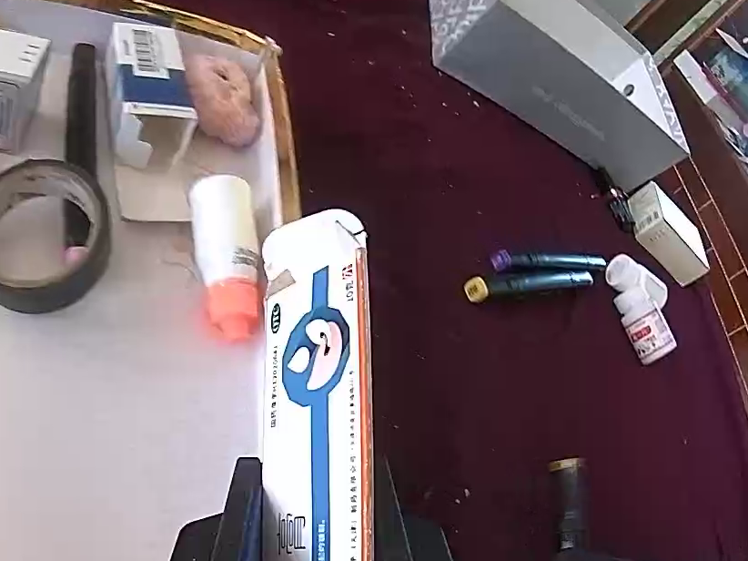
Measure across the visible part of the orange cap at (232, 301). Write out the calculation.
Physical span ≈ 2.5 cm
Edges: (232, 278), (232, 341)
Span in the image = 341 − 278 = 63 px
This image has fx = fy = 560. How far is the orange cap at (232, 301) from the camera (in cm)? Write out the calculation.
Distance from the camera = focal length × physical span ÷ span in the image = 560 × 2.5 ÷ 63 = 22.2 cm
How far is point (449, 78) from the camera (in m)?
0.46
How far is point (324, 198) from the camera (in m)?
0.30
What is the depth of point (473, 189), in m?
0.38
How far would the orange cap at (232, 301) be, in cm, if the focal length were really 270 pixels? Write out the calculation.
Distance from the camera = focal length × physical span ÷ span in the image = 270 × 2.5 ÷ 63 = 10.7 cm
